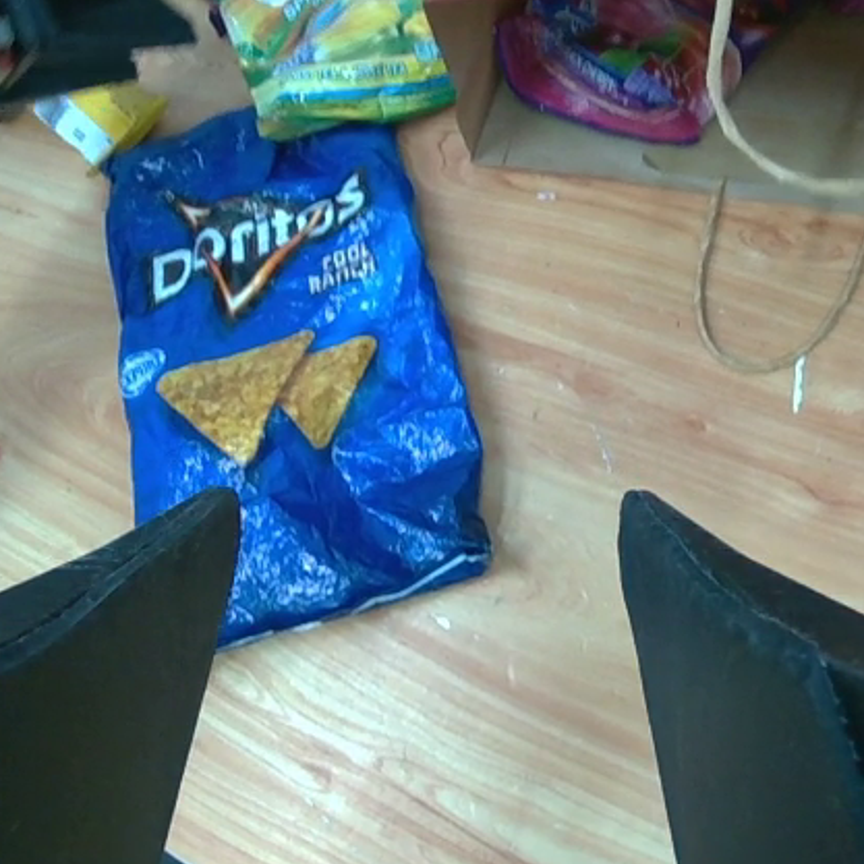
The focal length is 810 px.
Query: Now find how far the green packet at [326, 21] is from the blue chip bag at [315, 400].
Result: 22.4 cm
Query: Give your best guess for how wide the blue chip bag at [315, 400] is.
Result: 15.6 cm
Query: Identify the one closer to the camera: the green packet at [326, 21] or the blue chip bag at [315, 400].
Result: The blue chip bag
